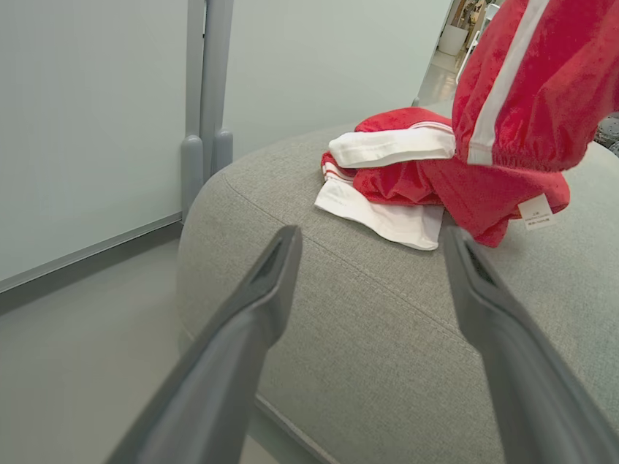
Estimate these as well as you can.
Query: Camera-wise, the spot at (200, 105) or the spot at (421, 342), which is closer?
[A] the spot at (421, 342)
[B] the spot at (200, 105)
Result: A
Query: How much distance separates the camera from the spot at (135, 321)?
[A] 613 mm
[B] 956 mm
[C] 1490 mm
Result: A
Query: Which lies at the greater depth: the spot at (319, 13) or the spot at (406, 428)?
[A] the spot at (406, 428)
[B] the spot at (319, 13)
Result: B
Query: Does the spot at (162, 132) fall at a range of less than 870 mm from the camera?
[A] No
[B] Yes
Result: B
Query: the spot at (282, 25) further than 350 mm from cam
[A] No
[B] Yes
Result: B
